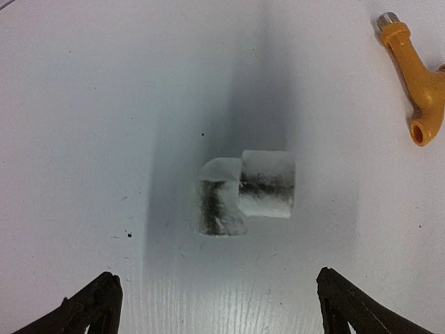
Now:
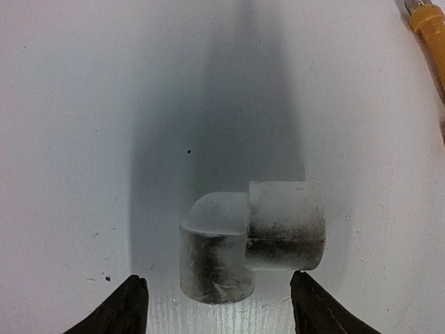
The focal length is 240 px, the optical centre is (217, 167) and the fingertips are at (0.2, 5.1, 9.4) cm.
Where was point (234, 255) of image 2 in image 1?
[231, 196]
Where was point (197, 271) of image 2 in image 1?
[203, 208]
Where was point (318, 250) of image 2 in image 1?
[290, 194]
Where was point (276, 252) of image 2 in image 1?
[260, 194]
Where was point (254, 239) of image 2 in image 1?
[245, 183]
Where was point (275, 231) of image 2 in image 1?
[259, 177]
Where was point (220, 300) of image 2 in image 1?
[219, 232]
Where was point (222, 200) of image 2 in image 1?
[224, 162]
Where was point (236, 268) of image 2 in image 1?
[232, 207]
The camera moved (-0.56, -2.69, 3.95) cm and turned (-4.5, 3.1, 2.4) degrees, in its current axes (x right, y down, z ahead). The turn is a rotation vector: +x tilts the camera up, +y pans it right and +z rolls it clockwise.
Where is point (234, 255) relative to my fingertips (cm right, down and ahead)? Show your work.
Match in image 1: (231, 196)
Lens distortion: small
With the camera's turn undone = (231, 196) rotated by (4.5, -3.1, -2.4) degrees = (219, 177)
Disparity in y = 177 - 255 = -78 px
Pixels from centre = 177 - 167 = 10 px
Depth = (focal length * move down - pixels from centre * move ahead) / disparity = (240 * (-2.69) - 10 * 3.95) / (-78) = (-645.6 - 39.5) / (-78) = -685.1 / (-78) = 8.8 cm
Right of the camera: about 0.7 cm
Down from the camera: about 3.4 cm
From the fingertips = (right, down, depth) - fingertips = (0.7, 3.4, 8.8) - (0.2, 5.1, 9.4) = (0.5, -1.7, -0.6) cm
Is that point where the fingertips would close? no
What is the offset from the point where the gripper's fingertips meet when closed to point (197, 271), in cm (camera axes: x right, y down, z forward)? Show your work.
Match in image 1: (203, 208)
Lens distortion: small
With the camera's turn undone = (203, 208) rotated by (4.5, -3.1, -2.4) degrees = (191, 190)
Disparity in y = 190 - 271 = -81 px
Pixels from centre = 190 - 167 = 23 px
Depth = (focal length * move down - pixels from centre * move ahead) / disparity = (240 * (-2.69) - 23 * 3.95) / (-81) = (-645.6 - 90.85) / (-81) = -736.45 / (-81) = 9.1 cm
Right of the camera: about -0.8 cm
Down from the camera: about 4.2 cm
From the fingertips = (right, down, depth) - fingertips = (-0.8, 4.2, 9.1) - (0.2, 5.1, 9.4) = (-1.0, -0.9, -0.3) cm
Is that point where the fingertips would close? yes
